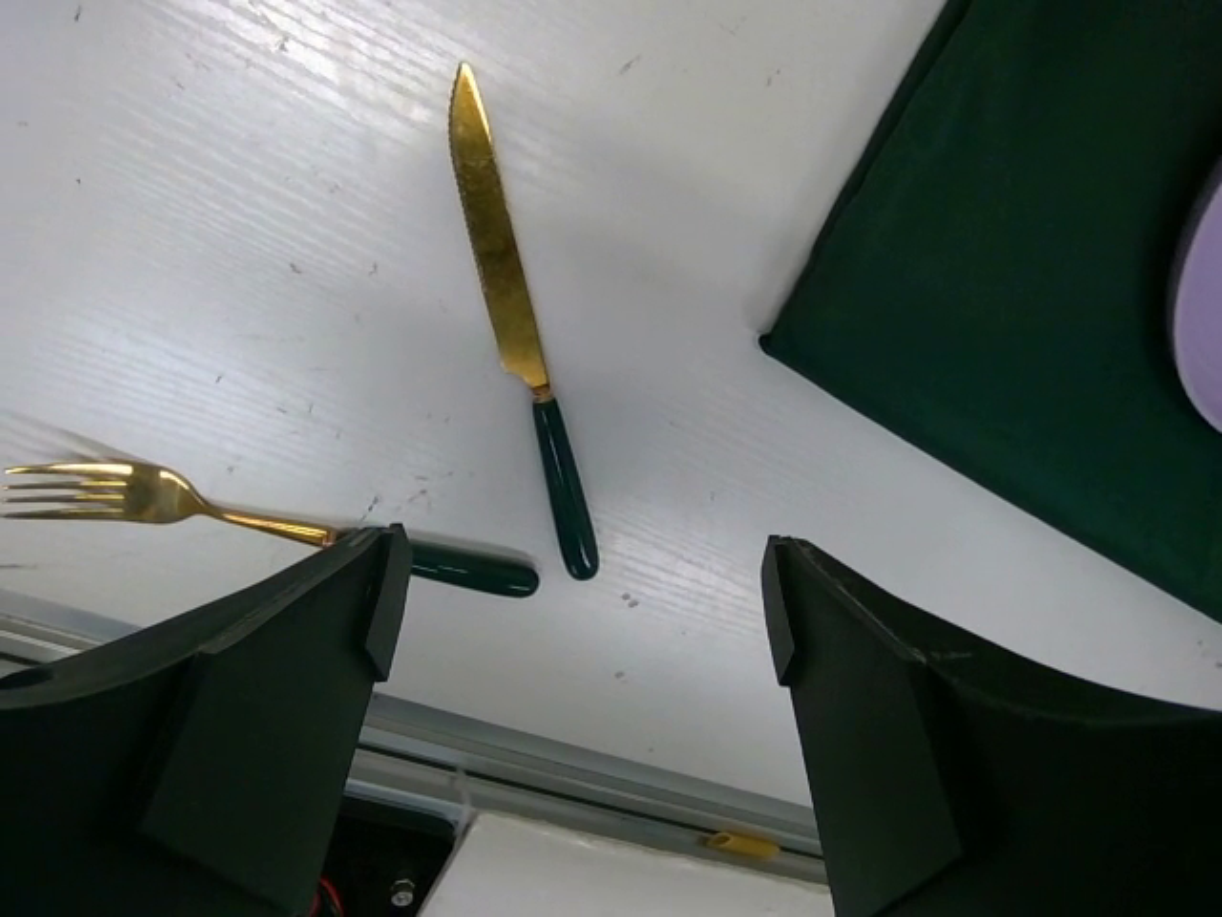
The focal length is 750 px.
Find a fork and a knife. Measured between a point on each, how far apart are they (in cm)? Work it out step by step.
Fork: pixel (104, 491), depth ≈ 27.3 cm
Knife: pixel (506, 297), depth ≈ 27.1 cm
Gap across the image ≈ 16.5 cm
Depth gap = 27.3 - 27.1 = 0.2 cm
Distance = sqrt(gap across the image^2 + depth gap^2) = sqrt(16.5^2 + 0.2^2) = 16.5 cm
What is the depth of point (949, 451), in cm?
32.0
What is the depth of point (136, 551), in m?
0.286
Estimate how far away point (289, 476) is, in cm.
28.6
